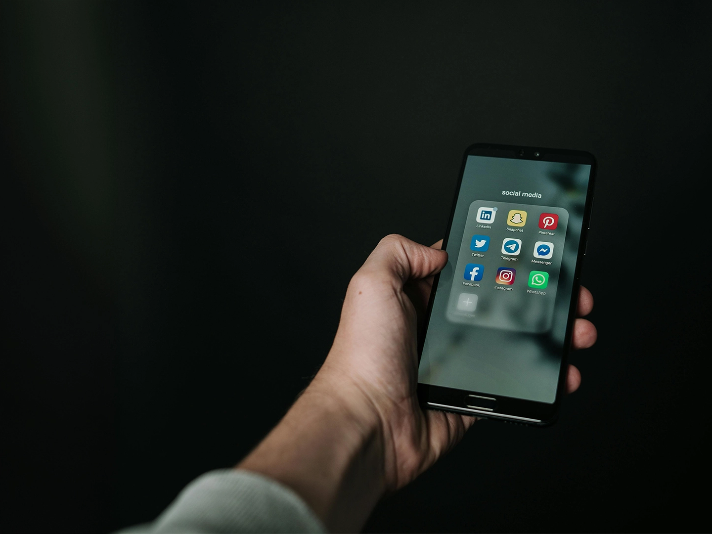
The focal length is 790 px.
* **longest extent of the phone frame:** 14.9 cm
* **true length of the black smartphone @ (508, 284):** 15.7 cm
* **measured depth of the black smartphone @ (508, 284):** 45.4 cm
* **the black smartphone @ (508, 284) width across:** 8.1 cm
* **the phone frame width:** 7.8 cm
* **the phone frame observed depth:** 42.1 cm
